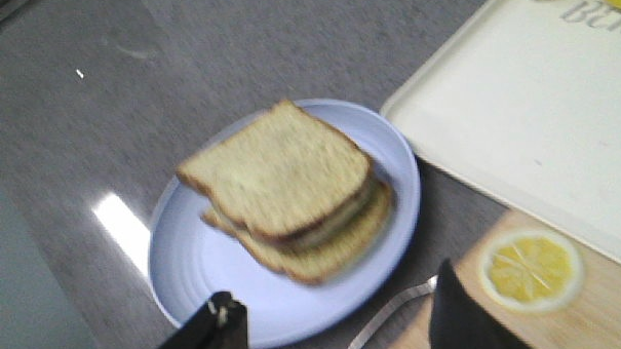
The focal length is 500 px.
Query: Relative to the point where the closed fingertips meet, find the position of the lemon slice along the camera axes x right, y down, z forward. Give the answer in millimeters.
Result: (122, 19, 193)
